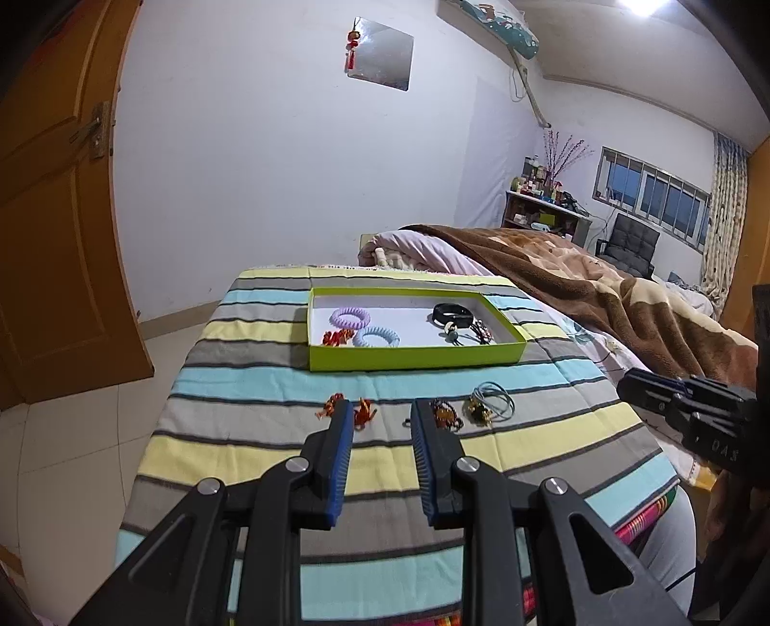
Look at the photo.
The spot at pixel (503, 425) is 0 centimetres above the table.
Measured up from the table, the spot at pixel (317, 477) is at 14 centimetres.
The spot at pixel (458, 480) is 15 centimetres above the table.
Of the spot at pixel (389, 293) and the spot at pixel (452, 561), the spot at pixel (389, 293) is higher.
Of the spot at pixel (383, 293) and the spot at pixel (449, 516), the spot at pixel (449, 516) is higher.
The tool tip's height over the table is 12 centimetres.
